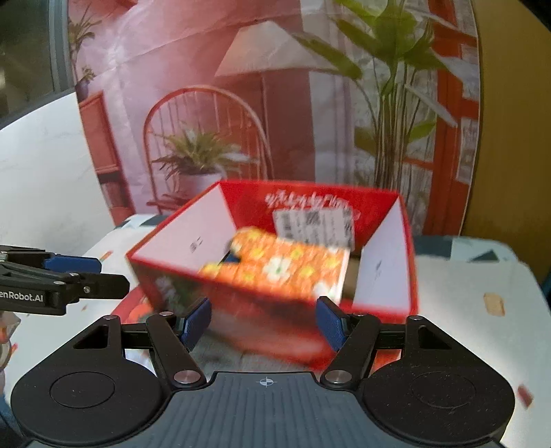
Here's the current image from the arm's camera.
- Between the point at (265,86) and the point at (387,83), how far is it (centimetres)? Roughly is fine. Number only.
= 26
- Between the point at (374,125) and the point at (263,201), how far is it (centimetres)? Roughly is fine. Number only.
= 30
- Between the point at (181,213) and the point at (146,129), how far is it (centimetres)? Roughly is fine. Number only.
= 48
